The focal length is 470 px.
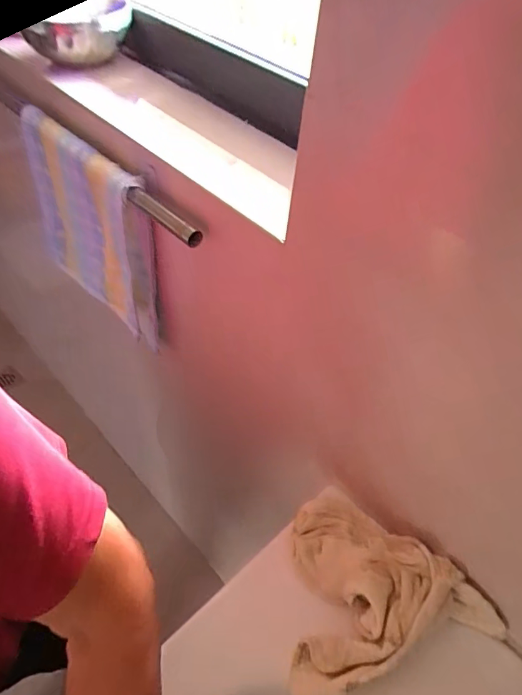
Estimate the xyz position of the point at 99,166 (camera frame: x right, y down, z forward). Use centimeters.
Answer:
(-17.0, -19.1, 49.3)

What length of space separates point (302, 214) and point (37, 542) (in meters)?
0.340

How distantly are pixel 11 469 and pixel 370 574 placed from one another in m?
0.308

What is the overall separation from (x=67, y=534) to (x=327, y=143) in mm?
294

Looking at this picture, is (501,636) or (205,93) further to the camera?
(205,93)

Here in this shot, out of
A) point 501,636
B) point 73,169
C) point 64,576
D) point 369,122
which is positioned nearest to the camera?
point 64,576

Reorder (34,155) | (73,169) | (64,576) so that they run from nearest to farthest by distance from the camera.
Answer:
(64,576), (73,169), (34,155)

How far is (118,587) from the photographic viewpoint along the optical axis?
279mm

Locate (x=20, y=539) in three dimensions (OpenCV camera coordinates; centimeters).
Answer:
(-11.6, 9.3, 22.7)

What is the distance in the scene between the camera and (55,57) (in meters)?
0.565

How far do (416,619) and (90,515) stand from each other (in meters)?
0.274

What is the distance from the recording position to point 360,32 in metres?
0.171

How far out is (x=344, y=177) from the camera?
1.221ft

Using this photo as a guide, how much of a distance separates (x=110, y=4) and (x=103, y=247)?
1.011 feet

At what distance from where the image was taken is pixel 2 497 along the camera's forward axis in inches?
8.36

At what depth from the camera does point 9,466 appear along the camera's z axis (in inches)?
8.24

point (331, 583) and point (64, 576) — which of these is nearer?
point (64, 576)

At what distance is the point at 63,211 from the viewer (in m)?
0.599

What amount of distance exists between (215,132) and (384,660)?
57.2 cm

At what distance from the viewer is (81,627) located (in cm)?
27.3

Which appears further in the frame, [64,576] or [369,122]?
[369,122]

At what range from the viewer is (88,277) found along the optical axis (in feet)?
2.128

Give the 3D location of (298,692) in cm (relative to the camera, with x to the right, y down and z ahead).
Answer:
(3.0, 27.6, 37.4)
